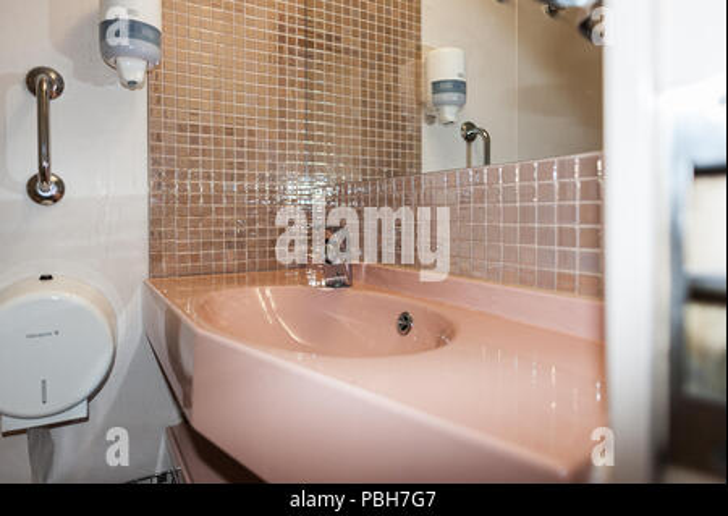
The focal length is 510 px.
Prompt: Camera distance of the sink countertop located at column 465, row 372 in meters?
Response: 0.75 m

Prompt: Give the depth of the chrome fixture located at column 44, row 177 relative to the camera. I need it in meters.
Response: 1.44 m

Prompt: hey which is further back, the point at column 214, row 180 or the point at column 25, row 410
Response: the point at column 214, row 180

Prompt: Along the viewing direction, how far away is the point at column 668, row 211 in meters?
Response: 0.47 m

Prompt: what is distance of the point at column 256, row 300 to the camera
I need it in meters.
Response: 1.45 m

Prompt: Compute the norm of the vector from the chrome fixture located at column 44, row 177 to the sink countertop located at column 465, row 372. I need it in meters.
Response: 1.31 m

